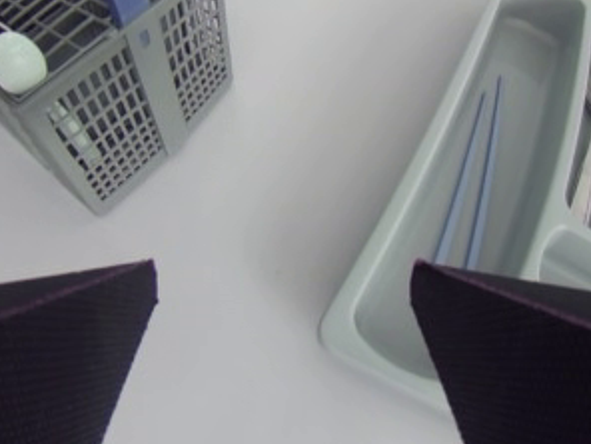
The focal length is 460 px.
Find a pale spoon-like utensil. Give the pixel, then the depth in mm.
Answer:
(12, 57), 157 mm

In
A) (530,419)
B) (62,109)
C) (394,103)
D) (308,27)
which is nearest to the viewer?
(530,419)

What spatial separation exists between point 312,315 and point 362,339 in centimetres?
4.5

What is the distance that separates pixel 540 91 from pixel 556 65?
0.040 meters

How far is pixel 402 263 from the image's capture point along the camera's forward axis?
10.44 inches

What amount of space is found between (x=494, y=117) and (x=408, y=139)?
0.074 m

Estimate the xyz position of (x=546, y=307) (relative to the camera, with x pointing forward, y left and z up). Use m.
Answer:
(0.064, -0.039, -0.015)

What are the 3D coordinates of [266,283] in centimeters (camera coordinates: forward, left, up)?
(26.4, 1.7, -3.6)

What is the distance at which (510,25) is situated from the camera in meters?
0.359

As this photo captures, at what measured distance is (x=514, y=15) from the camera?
13.94 inches

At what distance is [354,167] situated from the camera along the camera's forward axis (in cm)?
29.8

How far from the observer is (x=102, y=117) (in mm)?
220

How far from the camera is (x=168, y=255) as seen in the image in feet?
0.887

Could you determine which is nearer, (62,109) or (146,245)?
(62,109)

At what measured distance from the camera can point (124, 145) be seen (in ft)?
0.833

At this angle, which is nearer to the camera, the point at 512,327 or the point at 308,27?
the point at 512,327

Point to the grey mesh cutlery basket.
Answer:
(112, 45)

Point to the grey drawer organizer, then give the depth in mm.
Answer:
(372, 315), 249 mm

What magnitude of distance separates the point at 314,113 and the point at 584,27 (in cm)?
23.6

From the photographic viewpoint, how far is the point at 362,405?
0.767ft
